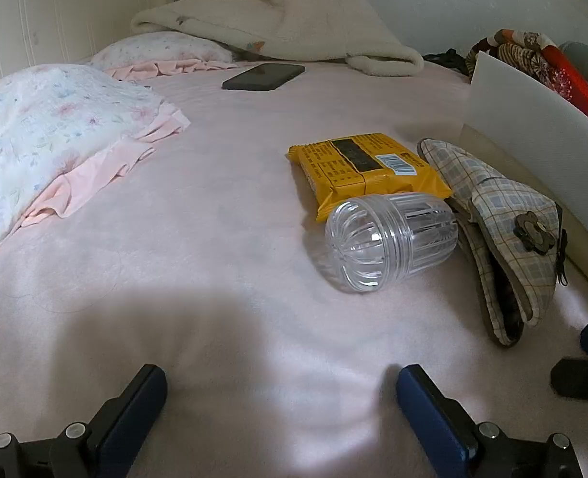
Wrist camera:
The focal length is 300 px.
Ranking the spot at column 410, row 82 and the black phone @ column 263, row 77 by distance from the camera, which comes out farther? The spot at column 410, row 82 is the more distant one.
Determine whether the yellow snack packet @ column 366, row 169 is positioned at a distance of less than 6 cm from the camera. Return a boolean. False
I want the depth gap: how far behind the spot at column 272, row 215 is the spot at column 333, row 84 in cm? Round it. 23 cm more distance.
